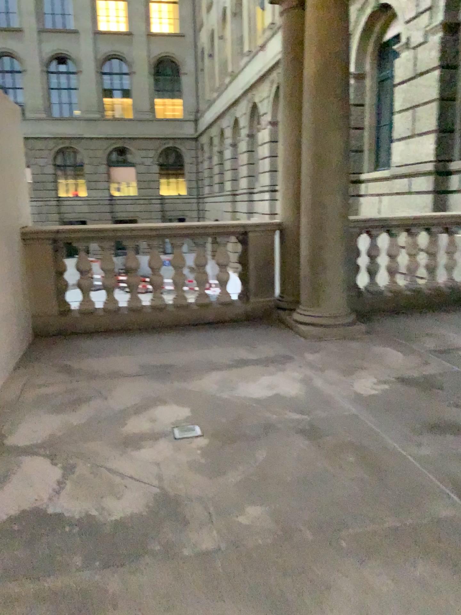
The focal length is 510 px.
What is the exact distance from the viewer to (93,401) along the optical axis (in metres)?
3.19

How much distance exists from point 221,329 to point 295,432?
88.8 inches

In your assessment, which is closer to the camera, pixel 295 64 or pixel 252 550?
pixel 252 550

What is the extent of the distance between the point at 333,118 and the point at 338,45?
0.54m

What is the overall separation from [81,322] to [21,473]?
252cm

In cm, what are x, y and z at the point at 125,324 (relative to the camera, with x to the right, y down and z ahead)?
(-100, 23, 487)

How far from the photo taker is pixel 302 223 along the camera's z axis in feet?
14.7

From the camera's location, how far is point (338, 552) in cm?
175

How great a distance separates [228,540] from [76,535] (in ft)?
1.82

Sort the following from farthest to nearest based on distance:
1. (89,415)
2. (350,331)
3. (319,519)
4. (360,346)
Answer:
(350,331) → (360,346) → (89,415) → (319,519)

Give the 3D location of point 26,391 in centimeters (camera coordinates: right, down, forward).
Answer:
(-135, 60, 340)

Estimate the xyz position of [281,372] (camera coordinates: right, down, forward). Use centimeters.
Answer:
(37, 51, 366)

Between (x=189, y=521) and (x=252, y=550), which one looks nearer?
(x=252, y=550)

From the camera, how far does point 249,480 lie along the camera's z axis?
87.4 inches

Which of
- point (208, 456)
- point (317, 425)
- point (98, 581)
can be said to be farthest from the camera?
point (317, 425)

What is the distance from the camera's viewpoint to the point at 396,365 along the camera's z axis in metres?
3.74

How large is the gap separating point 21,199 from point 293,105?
8.52 feet

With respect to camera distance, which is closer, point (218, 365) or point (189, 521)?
point (189, 521)

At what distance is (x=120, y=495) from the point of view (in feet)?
6.98

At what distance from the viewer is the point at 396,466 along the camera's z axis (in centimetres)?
232

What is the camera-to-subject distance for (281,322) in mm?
4984

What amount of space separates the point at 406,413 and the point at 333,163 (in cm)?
224

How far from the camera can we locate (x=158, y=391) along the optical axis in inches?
132
